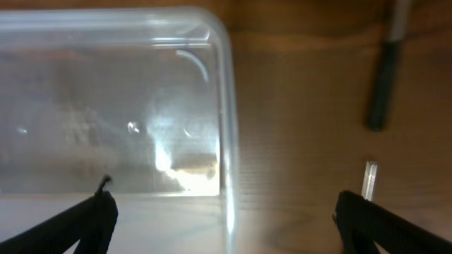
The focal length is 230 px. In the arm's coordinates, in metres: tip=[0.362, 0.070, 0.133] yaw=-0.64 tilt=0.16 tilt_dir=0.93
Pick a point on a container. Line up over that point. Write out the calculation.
Container: pixel (118, 95)
Spot straight below the gripper: (224, 124)
Offset right in the picture ≈ -0.105 m
Offset up in the picture ≈ 0.028 m
Picture right, in the arm's axes = (cos(yaw), sin(yaw)) = (cos(-0.64), sin(-0.64)) = (0.802, -0.597)
Picture up, in the arm's axes = (-sin(yaw), cos(yaw)) = (0.597, 0.802)
Move = offset right × picture right + offset up × picture up = -0.105 × (0.802, -0.597) + 0.028 × (0.597, 0.802) = (-0.067, 0.085) m
New position = tip + move = (0.362, 0.070) + (-0.067, 0.085) = (0.295, 0.155) m
Distance to move = √((-0.067)² + 0.085²) = 0.108 m
Lined up before the move (within 0.02 m)? 0.108 ≥ 0.02, so no
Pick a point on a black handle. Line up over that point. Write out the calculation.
Black handle: pixel (386, 70)
Spot straight below the gripper: (224, 124)
Offset right in the picture ≈ 0.144 m
Offset up in the picture ≈ 0.054 m
Picture right, in the arm's axes = (cos(yaw), sin(yaw)) = (cos(-0.64), sin(-0.64)) = (0.802, -0.597)
Picture up, in the arm's axes = (-sin(yaw), cos(yaw)) = (0.597, 0.802)
Move = offset right × picture right + offset up × picture up = 0.144 × (0.802, -0.597) + 0.054 × (0.597, 0.802) = (0.148, -0.043) m
New position = tip + move = (0.362, 0.070) + (0.148, -0.043) = (0.510, 0.027) m
Distance to move = √(0.148² + (-0.043)²) = 0.154 m
Lined up before the move (within 0.02 m)? 0.154 ≥ 0.02, so no
